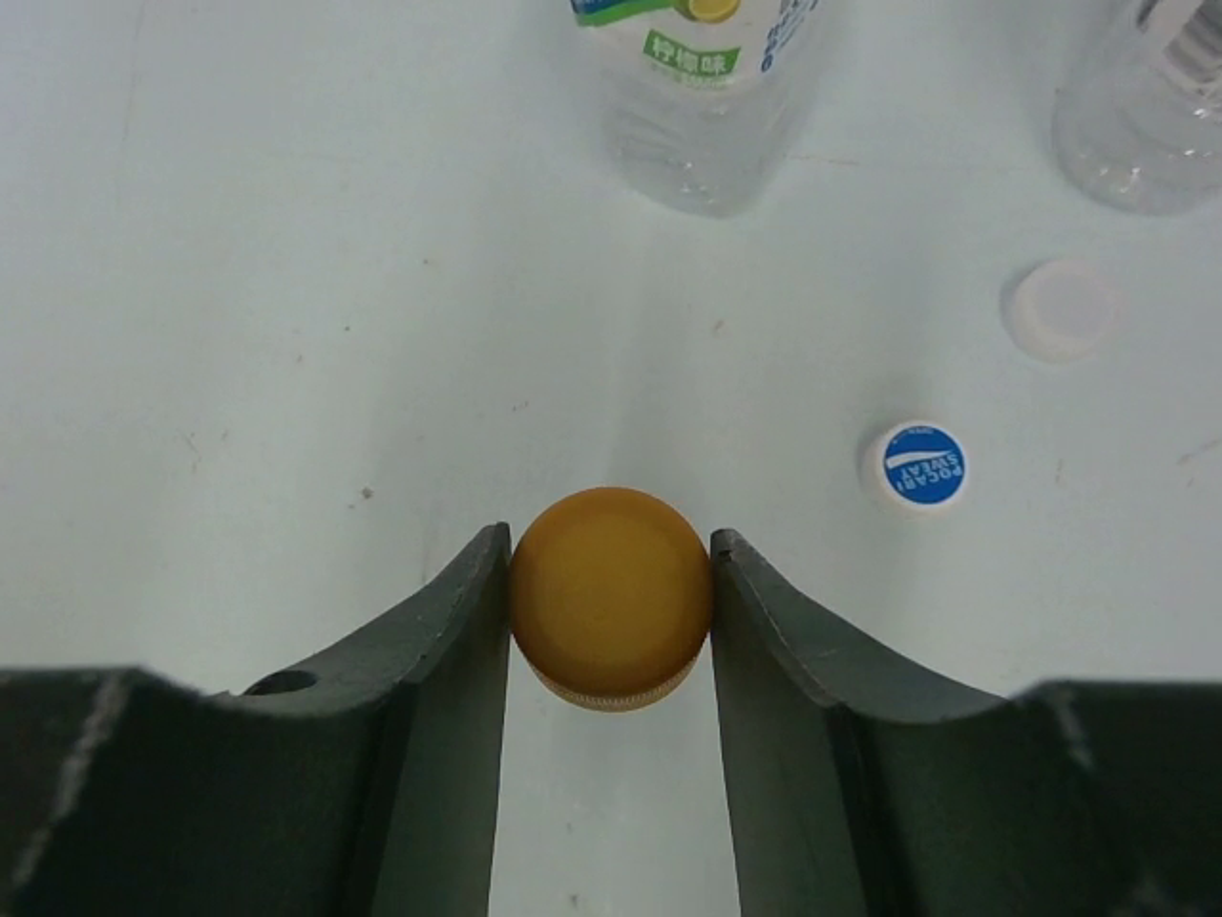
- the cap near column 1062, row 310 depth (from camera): 9.6 in
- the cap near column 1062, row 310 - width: 1.5 in
